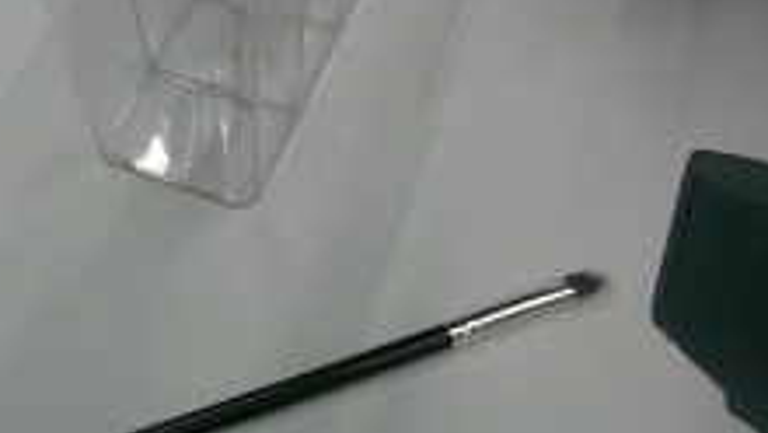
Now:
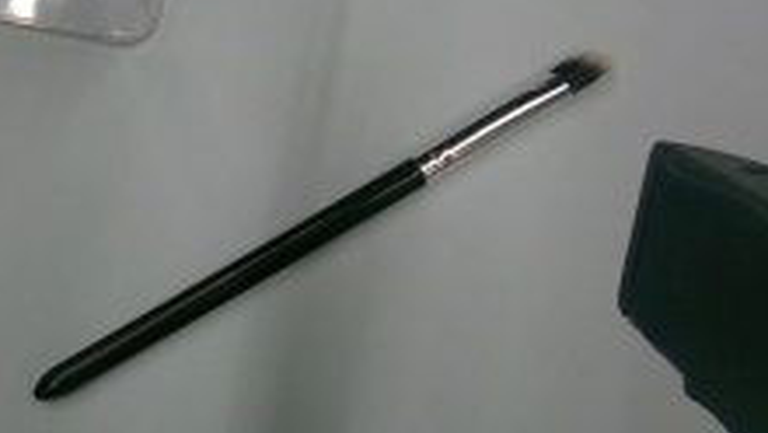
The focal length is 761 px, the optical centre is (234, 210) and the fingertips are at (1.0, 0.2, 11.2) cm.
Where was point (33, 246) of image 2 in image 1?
[130, 340]
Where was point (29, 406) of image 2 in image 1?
out of view
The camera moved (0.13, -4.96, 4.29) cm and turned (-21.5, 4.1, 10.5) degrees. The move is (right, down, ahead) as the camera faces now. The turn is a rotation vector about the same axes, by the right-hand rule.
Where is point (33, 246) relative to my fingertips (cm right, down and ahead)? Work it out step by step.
Match in image 1: (130, 340)
Lens distortion: small
Corrected for the turn = (130, 340) rotated by (21.5, -4.1, -10.5) degrees = (73, 75)
Disparity in y = 75 - 246 = -171 px
Pixels from centre = 75 - 210 = -135 px
Depth = (focal length * move down - pixels from centre * move ahead) / disparity = (761 * (-4.96) - (-135) * 4.29) / (-171) = (-3774.56 - (-579.15)) / (-171) = -3195.41 / (-171) = 18.7 cm
Right of the camera = (x - centre x) * depth / focal length = (33 - 234) * 18.7 / 761 = -4.9 cm
Down from the camera = (y - centre y) * depth / focal length = (246 - 210) * 18.7 / 761 = 0.9 cm
Offset = (right, down, depth) - fingertips = (-4.9, 0.9, 18.7) - (1.0, 0.2, 11.2) = (-5.9, 0.7, 7.5) cm
If I closed now, would that point be between the fingertips? no
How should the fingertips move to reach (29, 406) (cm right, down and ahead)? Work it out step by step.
Match in image 1: out of view, so can't triangulate
Depth ≈ 18.0 cm
Right of the camera = (x - centre x) * depth / focal length = (29 - 234) * 18.0 / 761 = -4.8 cm
Down from the camera = (y - centre y) * depth / focal length = (406 - 210) * 18.0 / 761 = 4.6 cm
Offset = (right, down, depth) - fingertips = (-4.8, 4.6, 18.0) - (1.0, 0.2, 11.2) = (-5.8, 4.4, 6.8) cm
If I closed now, would that point be between the fingertips? no
